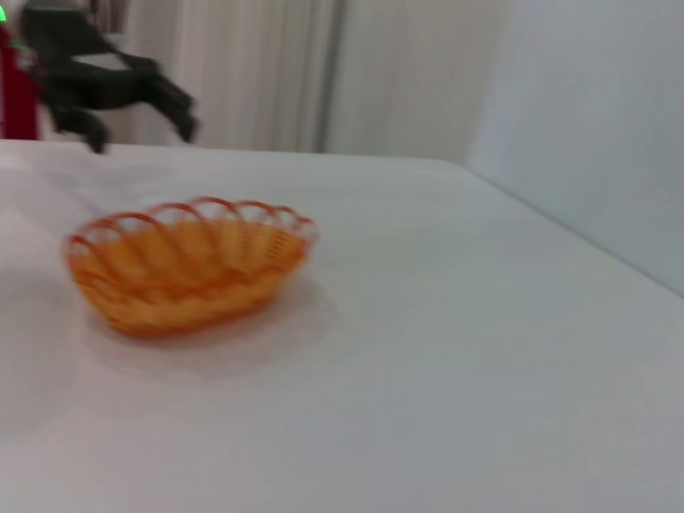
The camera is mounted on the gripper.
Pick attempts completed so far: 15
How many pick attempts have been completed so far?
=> 15 pick attempts have been completed so far.
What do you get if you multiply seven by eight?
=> Seven times eight is 56.
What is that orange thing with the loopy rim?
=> It is an orange basket with a looped edge.
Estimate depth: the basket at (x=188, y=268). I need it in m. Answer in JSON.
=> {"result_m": 0.462}
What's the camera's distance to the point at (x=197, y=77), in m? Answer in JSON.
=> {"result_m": 1.667}
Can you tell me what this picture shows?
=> A slightly blurry view of an orange basket on a white surface, with a dark gripper-like shape at the upper left and pale curtains behind.
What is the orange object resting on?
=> On a smooth white surface
